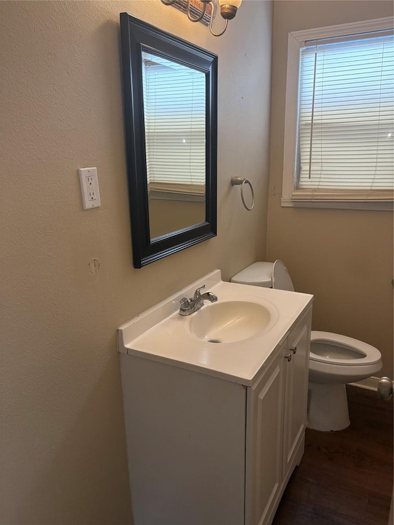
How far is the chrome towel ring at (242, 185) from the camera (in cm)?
201.0
